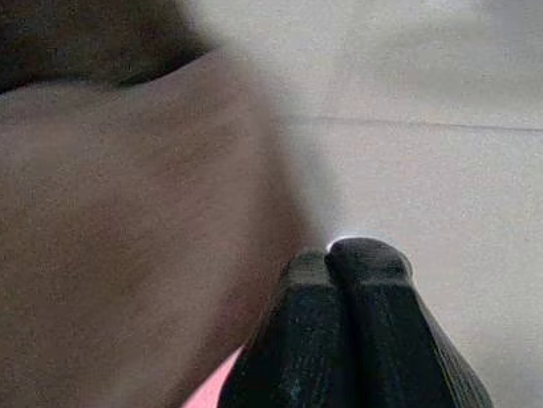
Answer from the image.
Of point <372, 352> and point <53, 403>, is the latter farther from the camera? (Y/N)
Y
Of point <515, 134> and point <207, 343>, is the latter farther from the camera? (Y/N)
N
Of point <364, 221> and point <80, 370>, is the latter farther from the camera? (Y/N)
N
